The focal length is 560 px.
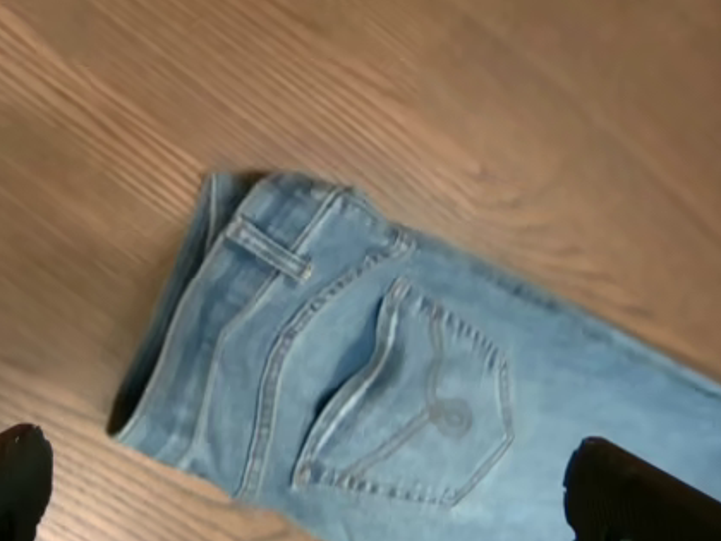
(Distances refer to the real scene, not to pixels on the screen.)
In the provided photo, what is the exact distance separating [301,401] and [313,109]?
19.4 cm

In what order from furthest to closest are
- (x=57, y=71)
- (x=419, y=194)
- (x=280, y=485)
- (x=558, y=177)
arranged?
(x=558, y=177), (x=419, y=194), (x=280, y=485), (x=57, y=71)

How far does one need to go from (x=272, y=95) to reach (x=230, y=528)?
284mm

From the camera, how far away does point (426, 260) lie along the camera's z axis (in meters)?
0.398

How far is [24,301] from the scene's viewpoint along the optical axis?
0.317 m

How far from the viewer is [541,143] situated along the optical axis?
1.401 ft

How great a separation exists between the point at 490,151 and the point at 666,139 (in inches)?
6.30

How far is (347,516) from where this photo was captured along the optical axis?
38.2 cm

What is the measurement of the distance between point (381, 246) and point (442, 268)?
1.89 inches

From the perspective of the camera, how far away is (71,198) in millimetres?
323

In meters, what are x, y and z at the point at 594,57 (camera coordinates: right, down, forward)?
(0.179, -0.164, 0.440)

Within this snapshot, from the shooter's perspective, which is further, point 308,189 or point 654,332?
point 654,332

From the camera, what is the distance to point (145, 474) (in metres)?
0.342

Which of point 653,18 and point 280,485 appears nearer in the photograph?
point 280,485

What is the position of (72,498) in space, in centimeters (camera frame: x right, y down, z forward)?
(-17.6, 14.0, 32.8)

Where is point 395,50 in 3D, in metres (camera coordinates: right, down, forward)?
(0.024, -0.153, 0.388)

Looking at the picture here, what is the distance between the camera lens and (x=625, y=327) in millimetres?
454

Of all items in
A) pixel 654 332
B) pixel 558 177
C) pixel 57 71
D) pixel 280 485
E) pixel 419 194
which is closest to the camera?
pixel 57 71

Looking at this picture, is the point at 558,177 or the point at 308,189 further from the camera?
the point at 558,177

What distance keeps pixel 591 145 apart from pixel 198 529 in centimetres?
39.5

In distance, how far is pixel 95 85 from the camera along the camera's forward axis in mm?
326

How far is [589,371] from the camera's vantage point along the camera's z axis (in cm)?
44.4

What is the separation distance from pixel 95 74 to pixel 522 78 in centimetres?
29.8
